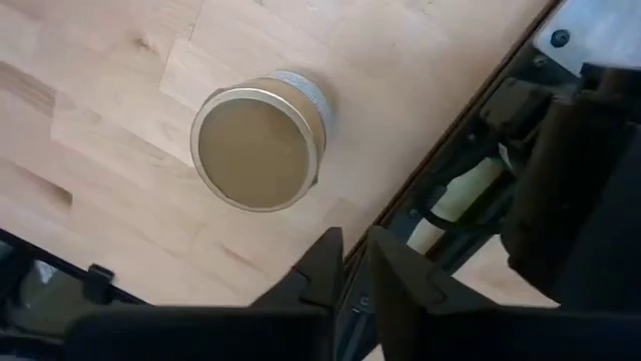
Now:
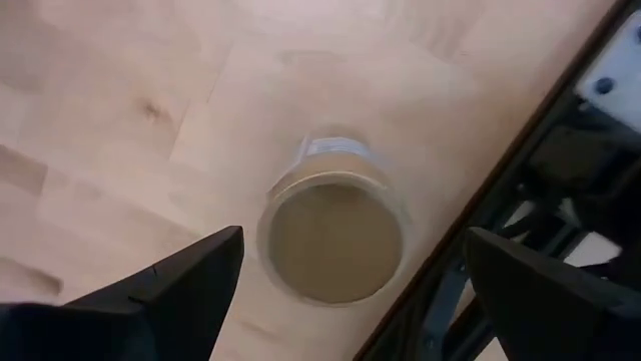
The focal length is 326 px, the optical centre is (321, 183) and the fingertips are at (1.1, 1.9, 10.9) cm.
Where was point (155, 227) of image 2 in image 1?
[148, 153]
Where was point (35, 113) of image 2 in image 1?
[44, 40]
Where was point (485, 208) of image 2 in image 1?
[439, 158]
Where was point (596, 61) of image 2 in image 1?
[555, 12]
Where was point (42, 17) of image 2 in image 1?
out of view
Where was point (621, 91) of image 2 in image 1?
[576, 43]
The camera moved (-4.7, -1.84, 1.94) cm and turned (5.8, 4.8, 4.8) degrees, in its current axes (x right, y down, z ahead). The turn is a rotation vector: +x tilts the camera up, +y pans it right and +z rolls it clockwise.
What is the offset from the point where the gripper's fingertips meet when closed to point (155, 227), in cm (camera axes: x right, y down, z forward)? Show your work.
In image 1: (148, 153)
Lens distortion: small
Without the rotation = (148, 153) rotated by (-5.8, -4.8, -4.8) degrees = (111, 202)
Parallax in x = 111 − 155 = -44 px
Pixels from centre = 111 − 321 = -210 px
Depth = (focal length × move right − pixels from centre × move ahead) ÷ parallax = (326 × (-4.7) − (-210) × 1.94) ÷ (-44) = (-1532.2 − (-407.4)) ÷ (-44) = -1124.8 ÷ (-44) = 25.6 cm
Right of the camera = (x − centre x) × depth ÷ focal length = (155 − 321) × 25.6 ÷ 326 = -13.0 cm
Down from the camera = (y − centre y) × depth ÷ focal length = (227 − 183) × 25.6 ÷ 326 = 3.5 cm
From the fingertips = (right, down, depth) − fingertips = (-13.0, 3.5, 25.6) − (1.1, 1.9, 10.9) = (-14.1, 1.6, 14.7) cm
If I closed now, would that point be between the fingertips? no
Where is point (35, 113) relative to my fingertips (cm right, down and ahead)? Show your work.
In image 1: (44, 40)
Lens distortion: small
Without the rotation = (44, 40) rotated by (-5.8, -4.8, -4.8) degrees = (-6, 94)
Parallax in x = -6 − 35 = -41 px
Pixels from centre = -6 − 321 = -327 px
Depth = (focal length × move right − pixels from centre × move ahead) ÷ parallax = (326 × (-4.7) − (-327) × 1.94) ÷ (-41) = (-1532.2 − (-634.38)) ÷ (-41) = -897.82 ÷ (-41) = 21.9 cm
Right of the camera ≈ -19.4 cm
Down from the camera ≈ -4.7 cm
From the fingertips = (right, down, depth) − fingertips = (-19.4, -4.7, 21.9) − (1.1, 1.9, 10.9) = (-20.5, -6.6, 11.0) cm
If I closed now, would that point be between the fingertips? no
